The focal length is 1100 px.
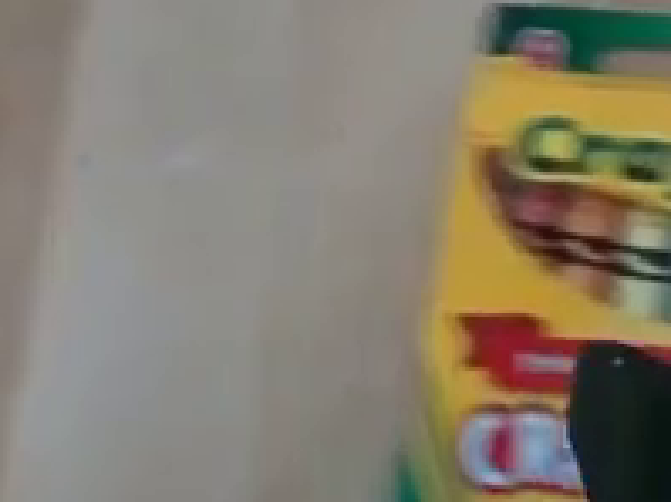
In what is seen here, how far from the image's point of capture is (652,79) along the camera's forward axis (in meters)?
0.184

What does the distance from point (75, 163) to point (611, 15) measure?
0.098 m

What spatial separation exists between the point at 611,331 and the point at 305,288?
0.163 feet

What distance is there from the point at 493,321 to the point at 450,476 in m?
0.023

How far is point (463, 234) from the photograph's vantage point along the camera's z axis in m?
0.174

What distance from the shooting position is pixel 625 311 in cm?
16.4

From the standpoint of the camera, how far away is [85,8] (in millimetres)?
212

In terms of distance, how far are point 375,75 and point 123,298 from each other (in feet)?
0.195

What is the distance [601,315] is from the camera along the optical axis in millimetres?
165

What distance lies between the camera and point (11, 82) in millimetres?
210

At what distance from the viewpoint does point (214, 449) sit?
182 millimetres

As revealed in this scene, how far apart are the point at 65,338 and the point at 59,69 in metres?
0.054

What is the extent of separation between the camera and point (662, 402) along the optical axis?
0.096 m

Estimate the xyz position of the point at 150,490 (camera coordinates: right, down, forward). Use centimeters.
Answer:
(-3.1, 4.0, 18.2)

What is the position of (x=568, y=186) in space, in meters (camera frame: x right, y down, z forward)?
(0.034, -0.010, 0.172)

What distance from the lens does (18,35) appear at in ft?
0.698

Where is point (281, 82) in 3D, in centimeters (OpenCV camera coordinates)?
(-1.0, -3.1, 19.9)

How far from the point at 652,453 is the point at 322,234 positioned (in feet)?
0.322
